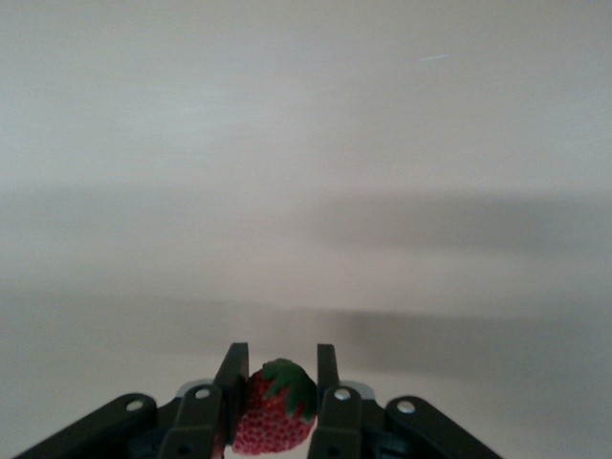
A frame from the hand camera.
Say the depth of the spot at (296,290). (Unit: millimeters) roughly 228mm
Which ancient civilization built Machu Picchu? The Inca
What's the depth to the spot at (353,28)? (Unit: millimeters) roughly 196mm
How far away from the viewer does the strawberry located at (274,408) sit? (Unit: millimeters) roughly 130mm
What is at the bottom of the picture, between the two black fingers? It is a red strawberry with a green leafy top.
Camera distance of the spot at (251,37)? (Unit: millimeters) roughly 205mm
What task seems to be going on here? A gripper seems to be picking up or holding a piece of fruit.
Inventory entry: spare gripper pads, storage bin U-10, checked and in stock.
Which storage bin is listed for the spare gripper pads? Bin U-10
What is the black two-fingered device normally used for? It is used for gripping and holding objects.
